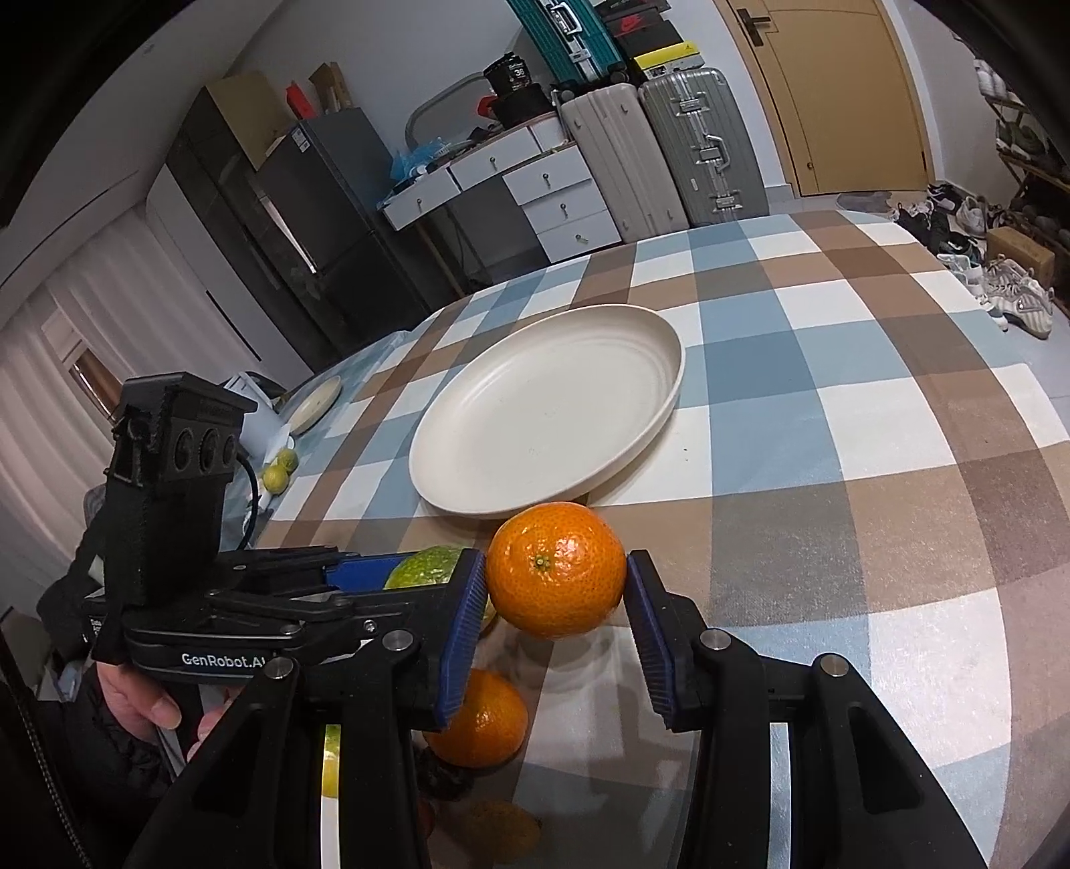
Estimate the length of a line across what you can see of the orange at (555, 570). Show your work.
Physical size ≈ 4.0 cm
Edges: (543, 504), (568, 635)
Size in pixels = √((568 - 543)² + (635 - 504)²) = 133 px
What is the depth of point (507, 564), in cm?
11.3
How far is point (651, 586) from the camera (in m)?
0.100
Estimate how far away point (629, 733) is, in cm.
12.9
